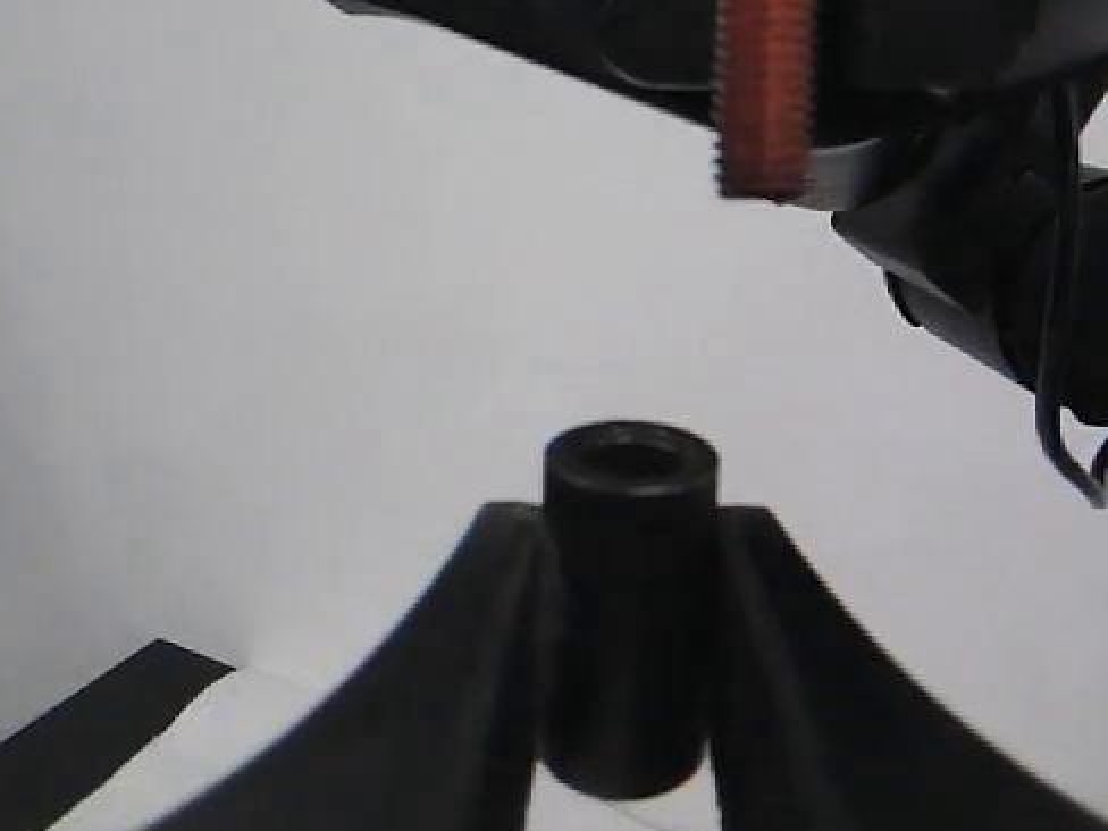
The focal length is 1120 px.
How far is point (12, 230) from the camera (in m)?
0.803
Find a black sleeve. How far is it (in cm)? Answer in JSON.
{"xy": [634, 627], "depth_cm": 10.3}
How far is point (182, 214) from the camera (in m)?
0.771
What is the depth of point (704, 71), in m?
0.153
